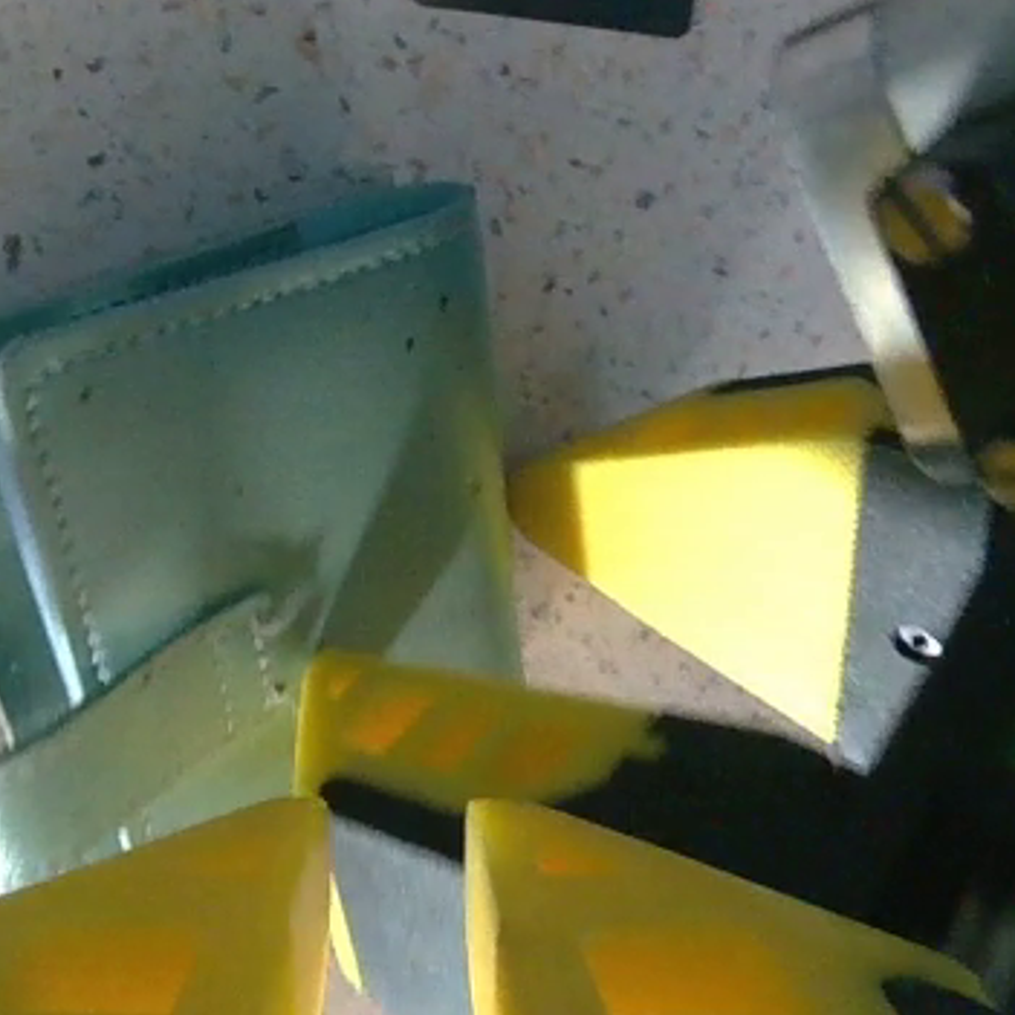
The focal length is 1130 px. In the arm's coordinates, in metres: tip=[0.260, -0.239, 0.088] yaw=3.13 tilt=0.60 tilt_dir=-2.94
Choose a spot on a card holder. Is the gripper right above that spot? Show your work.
Card holder: pixel (238, 443)
Spot straight below the gripper: (146, 592)
Offset right in the picture ~ 0.014 m
Offset up in the picture ~ 0.016 m
Picture right, in the arm's axes = (cos(yaw), sin(yaw)) = (cos(3.13), sin(3.13)) = (-1.000, 0.012)
Picture up, in the arm's axes = (-sin(yaw), cos(yaw)) = (-0.012, -1.000)
Move = offset right * picture right + offset up * picture up = 0.014 * (-1.000, 0.012) + 0.016 * (-0.012, -1.000) = (-0.014, -0.016) m
Target = tip + move = (0.260, -0.239) + (-0.014, -0.016) = (0.246, -0.255) m
Distance to move = sqrt((-0.014)**2 + (-0.016)**2) = 0.021 m
Lined up (within 0.02 m)? 0.021 >= 0.02, so no
